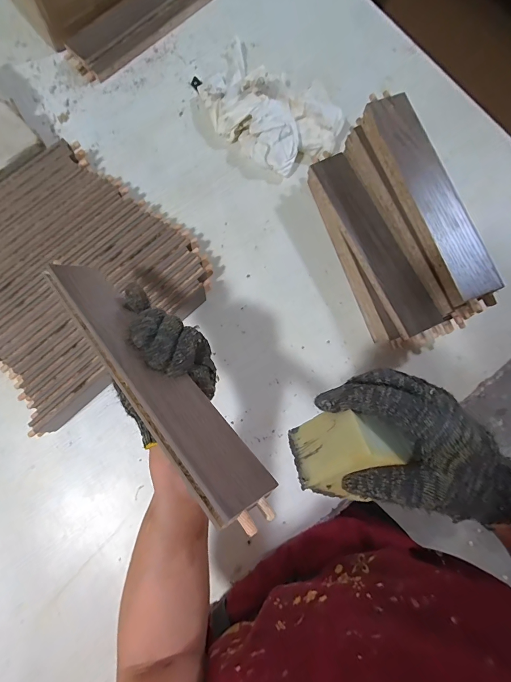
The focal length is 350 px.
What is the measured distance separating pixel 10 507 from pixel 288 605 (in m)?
0.40

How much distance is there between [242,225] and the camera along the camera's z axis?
1.860ft

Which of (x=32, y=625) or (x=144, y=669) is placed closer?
(x=144, y=669)

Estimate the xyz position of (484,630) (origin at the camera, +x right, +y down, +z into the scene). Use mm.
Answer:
(145, 185, 223)

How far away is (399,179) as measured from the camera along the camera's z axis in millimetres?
467

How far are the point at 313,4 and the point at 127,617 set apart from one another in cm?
98.9

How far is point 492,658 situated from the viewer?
0.668 ft

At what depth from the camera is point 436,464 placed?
239 mm

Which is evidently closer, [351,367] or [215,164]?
[351,367]

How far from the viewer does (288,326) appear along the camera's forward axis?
531 mm

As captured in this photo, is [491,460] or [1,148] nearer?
[491,460]

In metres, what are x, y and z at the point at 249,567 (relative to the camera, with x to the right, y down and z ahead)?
(-0.009, 0.301, 0.447)

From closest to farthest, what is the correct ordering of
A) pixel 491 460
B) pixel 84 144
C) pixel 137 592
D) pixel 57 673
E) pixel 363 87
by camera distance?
pixel 491 460
pixel 137 592
pixel 57 673
pixel 84 144
pixel 363 87

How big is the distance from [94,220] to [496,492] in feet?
1.78

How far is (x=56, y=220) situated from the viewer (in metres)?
0.49

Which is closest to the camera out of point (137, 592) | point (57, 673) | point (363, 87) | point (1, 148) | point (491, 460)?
point (491, 460)

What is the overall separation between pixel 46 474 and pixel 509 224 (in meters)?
0.81

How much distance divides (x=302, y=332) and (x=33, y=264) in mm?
397

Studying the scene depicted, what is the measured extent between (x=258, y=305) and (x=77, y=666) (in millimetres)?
538

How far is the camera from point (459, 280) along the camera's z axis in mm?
431

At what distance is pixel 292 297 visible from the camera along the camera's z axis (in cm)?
54.1

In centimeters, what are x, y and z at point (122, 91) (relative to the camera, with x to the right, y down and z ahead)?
(-23.3, -43.3, 60.7)

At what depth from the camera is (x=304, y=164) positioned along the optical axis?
595 mm
